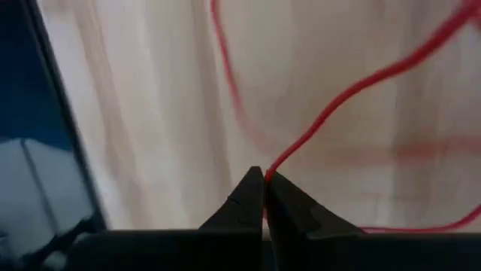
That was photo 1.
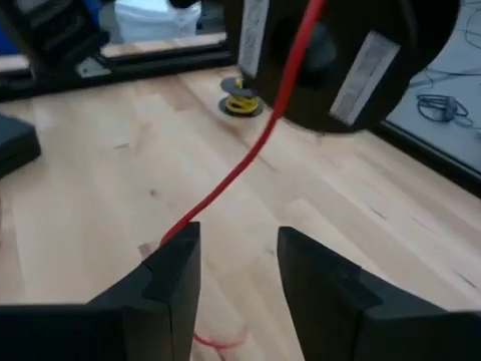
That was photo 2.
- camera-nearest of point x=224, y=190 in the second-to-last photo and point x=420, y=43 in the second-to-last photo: point x=420, y=43 in the second-to-last photo
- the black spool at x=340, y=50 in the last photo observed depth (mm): 124
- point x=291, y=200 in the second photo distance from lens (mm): 345
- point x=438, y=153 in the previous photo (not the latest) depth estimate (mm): 104
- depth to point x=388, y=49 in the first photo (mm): 101
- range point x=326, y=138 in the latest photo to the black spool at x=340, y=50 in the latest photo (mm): 337
